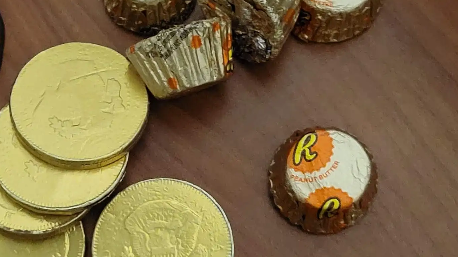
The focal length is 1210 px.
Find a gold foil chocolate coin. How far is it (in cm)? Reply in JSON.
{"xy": [162, 248], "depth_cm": 33.4}
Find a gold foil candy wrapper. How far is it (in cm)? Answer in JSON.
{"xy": [323, 180], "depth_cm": 32.6}
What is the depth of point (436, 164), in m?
0.341
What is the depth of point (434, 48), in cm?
35.1
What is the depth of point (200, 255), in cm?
33.4
